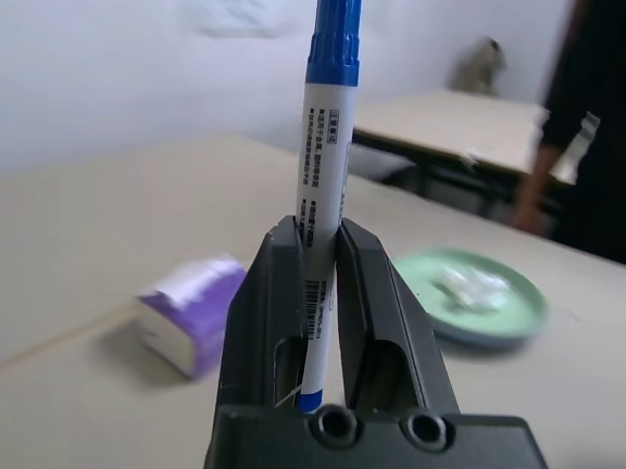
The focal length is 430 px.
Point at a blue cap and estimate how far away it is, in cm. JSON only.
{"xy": [333, 62], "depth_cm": 10.7}
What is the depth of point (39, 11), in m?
0.927
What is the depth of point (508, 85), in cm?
272.1
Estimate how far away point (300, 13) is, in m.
1.473
